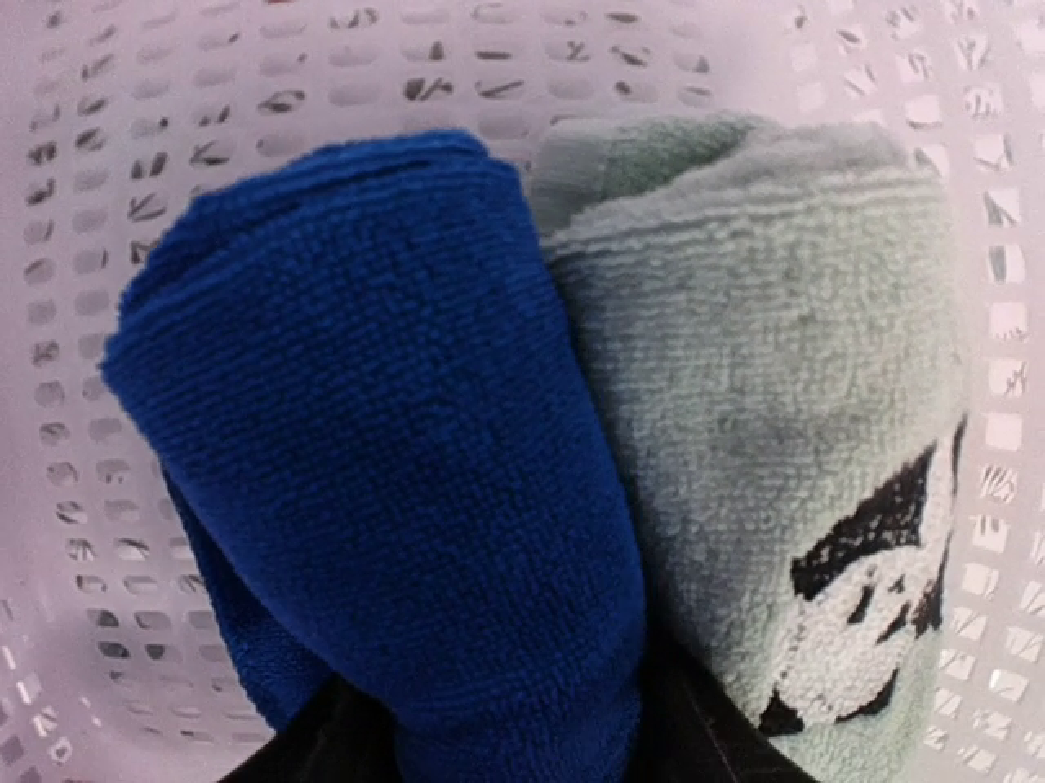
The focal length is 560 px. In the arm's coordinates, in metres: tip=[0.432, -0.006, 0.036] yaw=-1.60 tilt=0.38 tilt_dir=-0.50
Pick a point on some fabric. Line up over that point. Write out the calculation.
Fabric: pixel (343, 362)
Spot straight below the gripper: (519, 664)
Gap right in the image ≈ -0.023 m
Gap up in the image ≈ 0.057 m
Image right, in the arm's axes = (cos(yaw), sin(yaw)) = (cos(-1.60), sin(-1.60)) = (-0.029, -1.000)
Image up, in the arm's axes = (-sin(yaw), cos(yaw)) = (1.000, -0.029)
Move = gap right × image right + gap up × image up = -0.023 × (-0.029, -1.000) + 0.057 × (1.000, -0.029) = (0.058, 0.021) m
Goal = tip + move = (0.432, -0.006) + (0.058, 0.021) = (0.490, 0.015) m
Length of the move = √(0.058² + 0.021²) = 0.062 m
Lined up before moving (within 0.02 m)? 0.062 ≥ 0.02, so no
